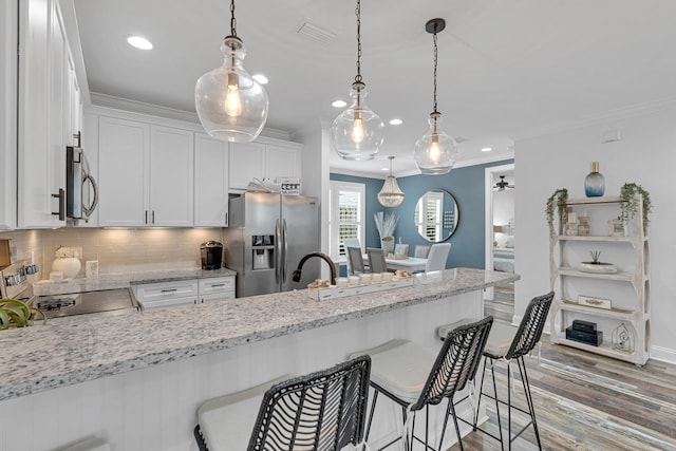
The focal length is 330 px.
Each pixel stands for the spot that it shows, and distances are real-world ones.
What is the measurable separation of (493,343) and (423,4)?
187cm

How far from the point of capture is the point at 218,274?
3.24 m

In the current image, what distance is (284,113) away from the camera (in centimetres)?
349

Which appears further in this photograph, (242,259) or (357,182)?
(357,182)

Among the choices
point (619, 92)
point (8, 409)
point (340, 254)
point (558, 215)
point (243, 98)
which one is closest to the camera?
point (8, 409)

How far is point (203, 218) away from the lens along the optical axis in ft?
11.1

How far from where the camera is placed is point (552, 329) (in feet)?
12.1

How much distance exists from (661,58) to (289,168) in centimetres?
335

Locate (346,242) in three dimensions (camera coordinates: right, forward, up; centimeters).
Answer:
(17, 627, -32)

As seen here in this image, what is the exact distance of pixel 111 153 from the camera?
9.59 feet

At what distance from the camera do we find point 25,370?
0.74 metres

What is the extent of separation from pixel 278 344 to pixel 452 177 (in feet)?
18.6

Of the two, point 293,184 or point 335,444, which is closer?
point 335,444

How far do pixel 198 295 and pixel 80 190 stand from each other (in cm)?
165

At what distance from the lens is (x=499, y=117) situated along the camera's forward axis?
11.9 feet

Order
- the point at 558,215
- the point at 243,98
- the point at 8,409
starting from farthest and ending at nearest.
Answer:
the point at 558,215, the point at 243,98, the point at 8,409

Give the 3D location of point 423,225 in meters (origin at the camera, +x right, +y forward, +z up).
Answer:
(1.78, 6.86, 0.00)

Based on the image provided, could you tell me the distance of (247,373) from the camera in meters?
1.24

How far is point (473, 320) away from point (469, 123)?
8.22 ft

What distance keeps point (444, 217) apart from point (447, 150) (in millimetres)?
4455

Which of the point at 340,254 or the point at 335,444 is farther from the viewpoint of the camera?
the point at 340,254

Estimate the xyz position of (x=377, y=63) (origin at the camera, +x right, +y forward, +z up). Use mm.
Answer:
(293, 2426, 1195)

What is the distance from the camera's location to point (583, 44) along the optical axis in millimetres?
2170
